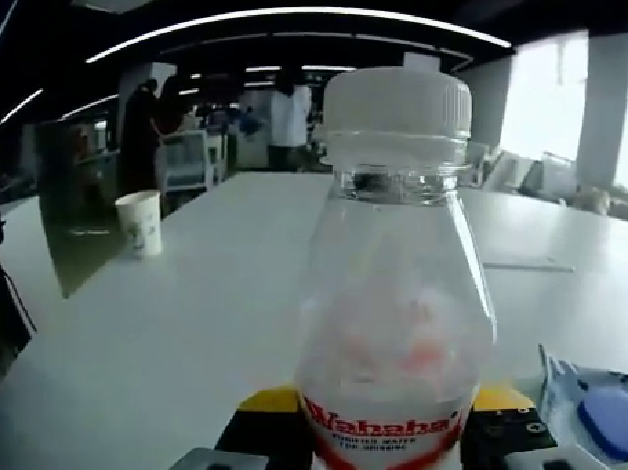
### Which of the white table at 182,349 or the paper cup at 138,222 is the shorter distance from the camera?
That would be the white table.

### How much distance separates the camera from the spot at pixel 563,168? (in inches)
The camera is 63.8 in from the spot at pixel 563,168.

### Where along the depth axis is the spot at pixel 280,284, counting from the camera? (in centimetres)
31.8 cm.

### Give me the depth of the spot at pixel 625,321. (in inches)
The camera is 8.0 in from the spot at pixel 625,321.

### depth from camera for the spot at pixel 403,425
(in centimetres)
Maybe 6.2 cm.

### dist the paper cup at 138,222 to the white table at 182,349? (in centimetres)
Best guess: 21.9 cm.

